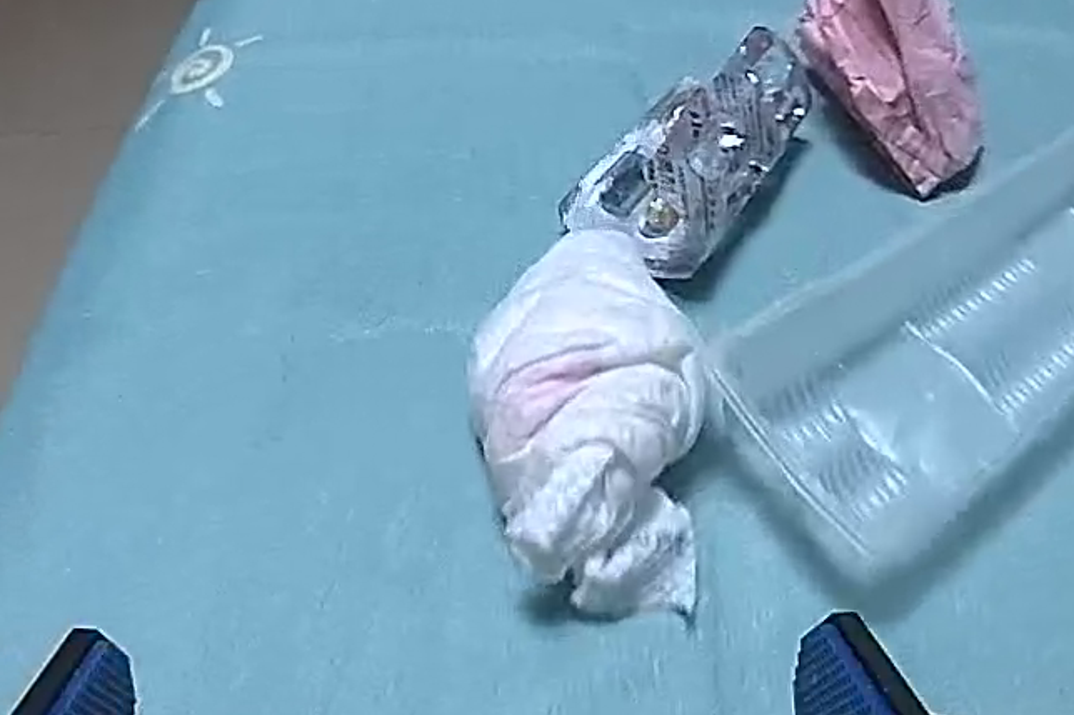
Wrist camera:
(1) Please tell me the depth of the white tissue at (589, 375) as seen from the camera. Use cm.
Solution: 17.6cm
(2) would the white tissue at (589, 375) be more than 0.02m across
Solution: yes
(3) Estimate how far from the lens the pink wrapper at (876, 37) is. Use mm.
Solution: 237mm
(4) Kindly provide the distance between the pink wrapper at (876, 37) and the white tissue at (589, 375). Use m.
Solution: 0.134m
